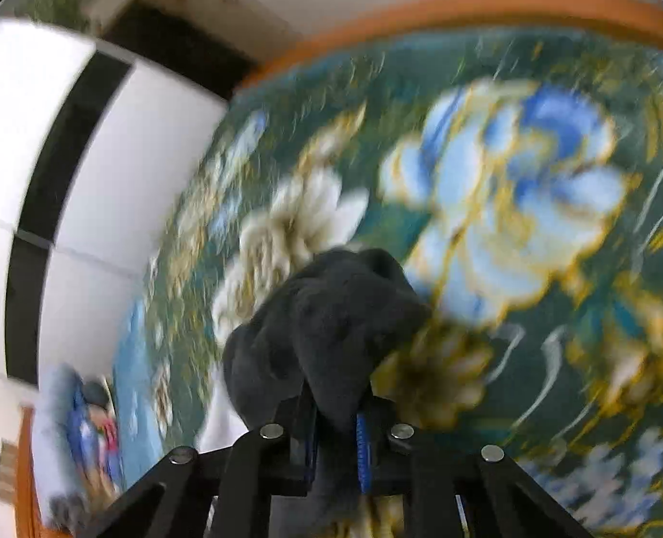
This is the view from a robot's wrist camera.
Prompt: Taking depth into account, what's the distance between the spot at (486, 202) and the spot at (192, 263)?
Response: Around 19.6 inches

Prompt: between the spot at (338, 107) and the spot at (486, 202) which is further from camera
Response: The spot at (338, 107)

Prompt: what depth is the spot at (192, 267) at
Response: Around 20.1 inches

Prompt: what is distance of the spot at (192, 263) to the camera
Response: Around 20.2 inches

